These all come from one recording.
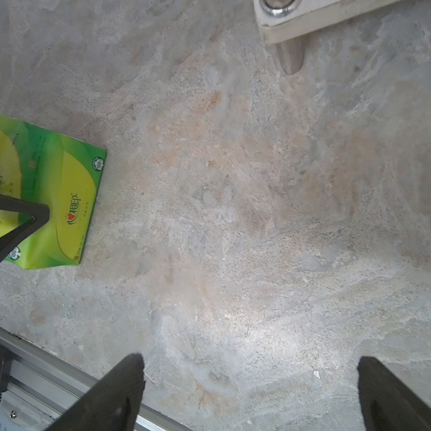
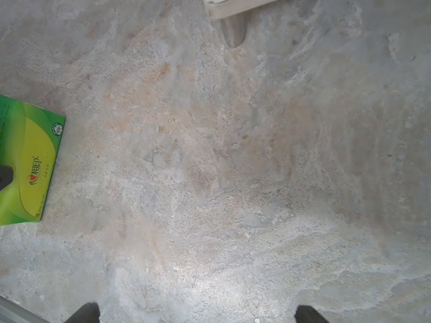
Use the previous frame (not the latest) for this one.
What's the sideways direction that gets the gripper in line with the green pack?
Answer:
left
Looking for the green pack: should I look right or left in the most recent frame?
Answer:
left
